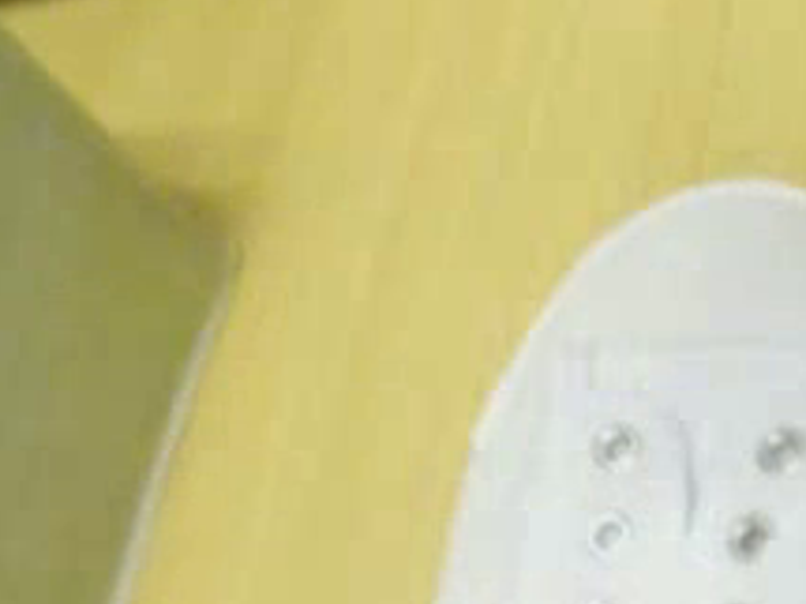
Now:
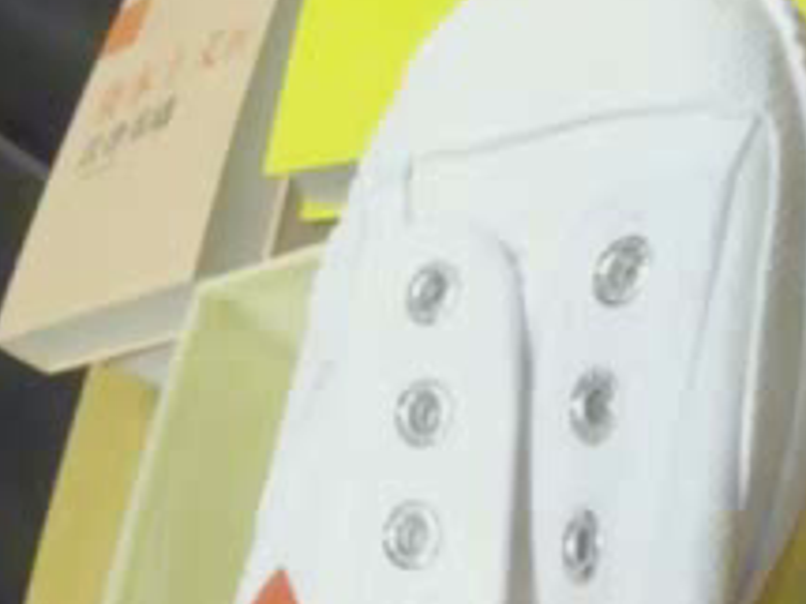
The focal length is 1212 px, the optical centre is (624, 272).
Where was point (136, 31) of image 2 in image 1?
out of view
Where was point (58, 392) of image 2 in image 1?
out of view
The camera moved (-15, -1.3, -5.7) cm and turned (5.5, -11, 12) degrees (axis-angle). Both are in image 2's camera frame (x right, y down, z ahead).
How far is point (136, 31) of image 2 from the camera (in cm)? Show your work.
In image 1: out of view, so can't triangulate
Estimated depth ≈ 62.2 cm
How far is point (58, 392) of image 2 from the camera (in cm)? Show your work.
In image 1: out of view, so can't triangulate
Estimated depth ≈ 94.7 cm
